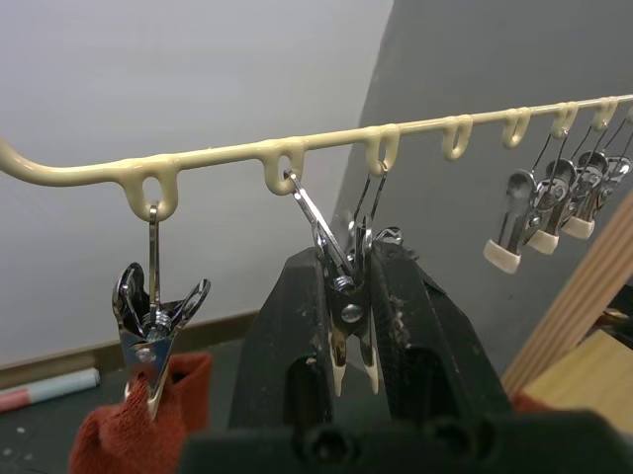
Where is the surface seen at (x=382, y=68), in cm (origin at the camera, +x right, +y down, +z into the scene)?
(13.9, -38.6, 92.2)

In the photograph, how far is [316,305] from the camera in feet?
0.244

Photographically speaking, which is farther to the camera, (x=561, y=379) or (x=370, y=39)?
(x=370, y=39)

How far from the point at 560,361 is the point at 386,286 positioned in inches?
18.58

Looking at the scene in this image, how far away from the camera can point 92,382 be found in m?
0.931

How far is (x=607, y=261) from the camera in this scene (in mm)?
431

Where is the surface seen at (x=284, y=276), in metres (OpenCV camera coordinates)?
(-0.009, 0.010, 0.087)

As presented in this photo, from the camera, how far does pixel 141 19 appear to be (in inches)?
25.43

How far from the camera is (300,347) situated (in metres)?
0.066

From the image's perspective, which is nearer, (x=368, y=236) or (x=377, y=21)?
(x=368, y=236)

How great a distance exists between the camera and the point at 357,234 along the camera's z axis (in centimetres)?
10.0

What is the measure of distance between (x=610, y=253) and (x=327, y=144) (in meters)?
0.440

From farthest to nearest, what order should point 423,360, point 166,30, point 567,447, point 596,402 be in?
1. point 166,30
2. point 596,402
3. point 423,360
4. point 567,447

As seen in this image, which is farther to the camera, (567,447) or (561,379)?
(561,379)

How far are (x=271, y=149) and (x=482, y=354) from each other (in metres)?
0.077

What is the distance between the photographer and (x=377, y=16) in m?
0.868

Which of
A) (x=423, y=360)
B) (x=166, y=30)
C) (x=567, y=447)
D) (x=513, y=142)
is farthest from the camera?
(x=166, y=30)

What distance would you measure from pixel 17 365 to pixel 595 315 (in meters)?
1.094

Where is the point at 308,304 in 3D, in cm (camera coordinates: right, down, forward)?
(-0.3, 1.4, 7.5)

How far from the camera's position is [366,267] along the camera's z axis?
93 millimetres

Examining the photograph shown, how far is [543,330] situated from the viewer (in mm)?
493
